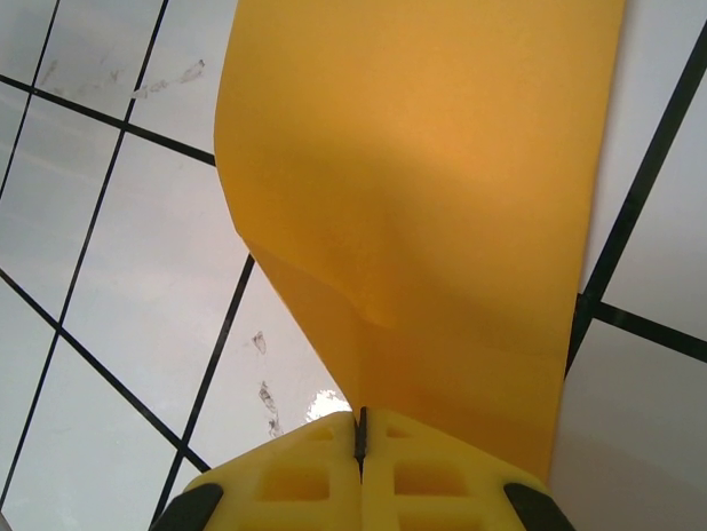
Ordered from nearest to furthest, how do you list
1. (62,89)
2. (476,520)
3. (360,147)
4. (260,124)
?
1. (476,520)
2. (360,147)
3. (260,124)
4. (62,89)

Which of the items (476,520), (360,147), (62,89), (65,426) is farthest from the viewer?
(62,89)

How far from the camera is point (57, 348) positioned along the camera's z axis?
211 mm

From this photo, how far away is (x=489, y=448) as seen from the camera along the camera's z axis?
106mm

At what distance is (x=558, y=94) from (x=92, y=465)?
218mm

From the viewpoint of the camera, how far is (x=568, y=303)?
0.336 ft

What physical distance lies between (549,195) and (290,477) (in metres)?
0.082

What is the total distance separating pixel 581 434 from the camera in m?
0.100

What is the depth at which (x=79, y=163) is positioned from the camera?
220 millimetres

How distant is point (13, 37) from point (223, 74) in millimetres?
200

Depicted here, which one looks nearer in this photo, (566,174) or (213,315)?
(566,174)

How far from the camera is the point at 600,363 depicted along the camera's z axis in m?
0.099

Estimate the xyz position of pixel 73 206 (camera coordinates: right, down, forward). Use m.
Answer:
(-0.136, -0.029, 0.218)

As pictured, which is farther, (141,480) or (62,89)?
(62,89)

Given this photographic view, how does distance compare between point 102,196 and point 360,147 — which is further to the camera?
point 102,196

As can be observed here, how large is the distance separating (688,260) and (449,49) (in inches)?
2.99

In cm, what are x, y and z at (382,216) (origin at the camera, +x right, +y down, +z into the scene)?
(0.8, -1.3, 12.6)

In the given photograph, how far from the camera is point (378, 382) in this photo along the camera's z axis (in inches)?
4.77

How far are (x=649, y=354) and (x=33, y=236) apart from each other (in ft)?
0.893

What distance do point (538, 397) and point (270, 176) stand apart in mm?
104

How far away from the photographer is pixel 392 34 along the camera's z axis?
129 mm

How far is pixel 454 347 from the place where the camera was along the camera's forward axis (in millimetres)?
112

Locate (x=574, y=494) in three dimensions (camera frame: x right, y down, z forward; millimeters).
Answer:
(49, 51, 99)
